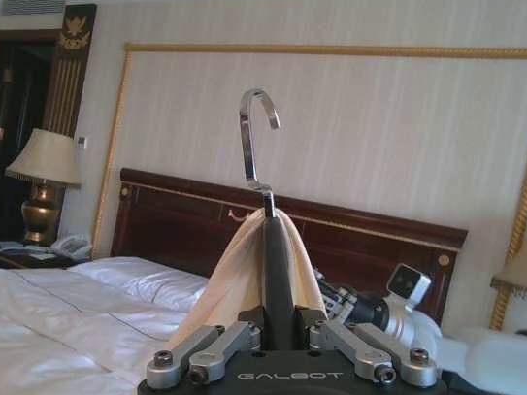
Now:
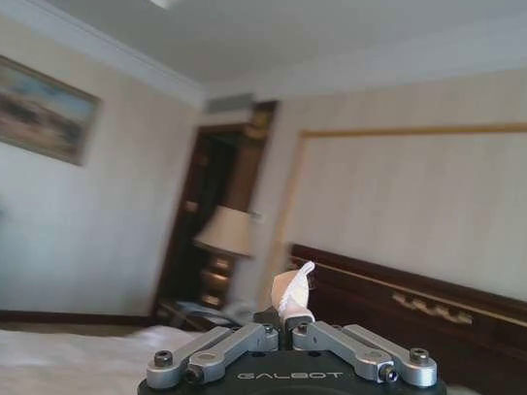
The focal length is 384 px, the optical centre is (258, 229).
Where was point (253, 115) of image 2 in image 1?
[67, 20]
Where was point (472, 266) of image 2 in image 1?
[291, 178]
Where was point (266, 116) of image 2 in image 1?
[83, 24]
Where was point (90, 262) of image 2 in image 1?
out of view
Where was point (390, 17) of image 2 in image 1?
out of view
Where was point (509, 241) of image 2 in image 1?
[319, 154]
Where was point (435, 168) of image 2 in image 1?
[259, 87]
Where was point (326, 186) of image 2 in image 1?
[156, 106]
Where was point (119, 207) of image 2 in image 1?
out of view
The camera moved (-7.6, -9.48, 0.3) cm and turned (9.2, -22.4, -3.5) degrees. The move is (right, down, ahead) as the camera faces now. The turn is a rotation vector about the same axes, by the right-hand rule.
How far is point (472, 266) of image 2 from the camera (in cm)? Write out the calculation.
Same point in image 1: (291, 178)
Lens distortion: small
Without the rotation = (291, 178) rotated by (-9.2, 22.4, 3.5) degrees = (457, 246)
Parallax in y = 246 − 266 = -20 px
Pixels from centre = 246 − 229 = 17 px
Depth = (focal length × move down − pixels from centre × move ahead) ÷ parallax = (384 × (-9.48) − 17 × 0.3) ÷ (-20) = (-3640.32 − 5.1) ÷ (-20) = -3645.42 ÷ (-20) = 182.3 cm
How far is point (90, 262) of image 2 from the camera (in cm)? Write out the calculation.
Same point in image 1: out of view, so can't triangulate
Depth ≈ 346.6 cm
